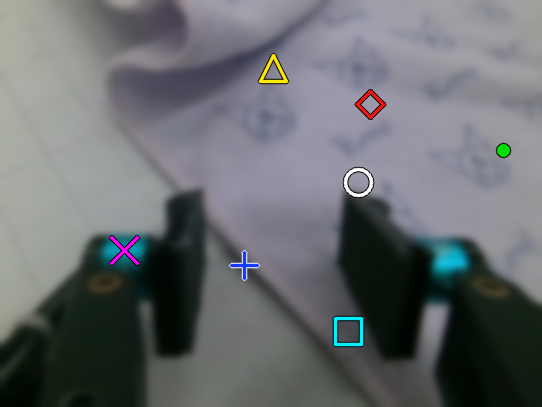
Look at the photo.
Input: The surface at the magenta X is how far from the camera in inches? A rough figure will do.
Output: 3
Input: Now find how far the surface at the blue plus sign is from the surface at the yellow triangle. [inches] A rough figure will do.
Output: 4
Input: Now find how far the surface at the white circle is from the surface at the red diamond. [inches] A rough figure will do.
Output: 2
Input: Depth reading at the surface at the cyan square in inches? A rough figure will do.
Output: 3
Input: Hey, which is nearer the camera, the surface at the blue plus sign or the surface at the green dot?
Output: surface at the blue plus sign
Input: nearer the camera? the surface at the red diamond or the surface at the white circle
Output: surface at the white circle
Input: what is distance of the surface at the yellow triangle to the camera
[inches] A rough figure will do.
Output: 6
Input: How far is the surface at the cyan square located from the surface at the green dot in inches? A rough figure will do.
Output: 5
